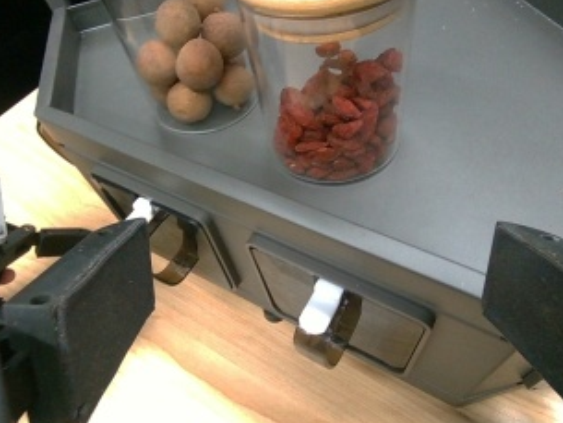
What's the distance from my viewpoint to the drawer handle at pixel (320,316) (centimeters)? 16.6 cm.
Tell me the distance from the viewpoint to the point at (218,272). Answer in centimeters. 24.9 cm.
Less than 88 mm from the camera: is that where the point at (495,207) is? Nope.
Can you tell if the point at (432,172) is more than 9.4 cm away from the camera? Yep.
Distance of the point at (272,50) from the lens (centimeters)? 13.8 cm.
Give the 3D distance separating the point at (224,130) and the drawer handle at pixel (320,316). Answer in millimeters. 110 mm.
